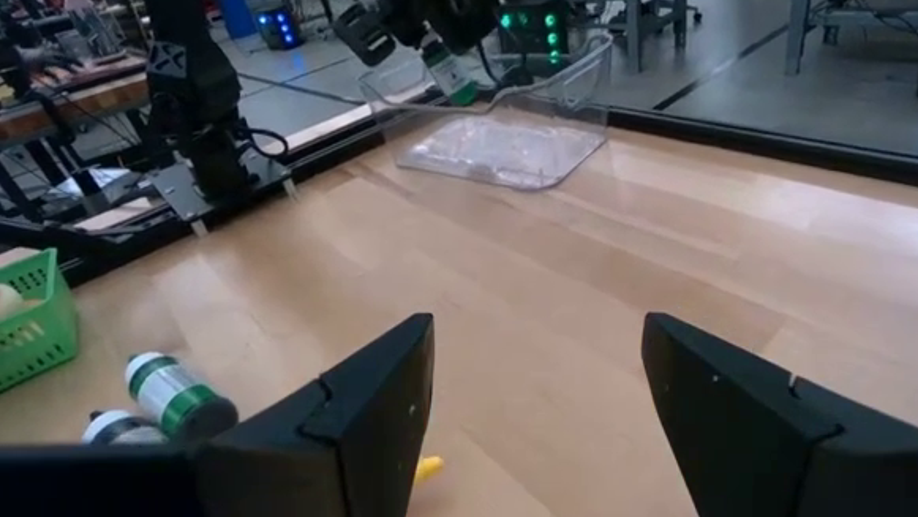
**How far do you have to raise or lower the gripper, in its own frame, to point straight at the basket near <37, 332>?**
13.7 cm down

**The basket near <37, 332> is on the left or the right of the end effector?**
Left

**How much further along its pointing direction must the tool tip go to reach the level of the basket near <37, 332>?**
Approximately 23.4 cm

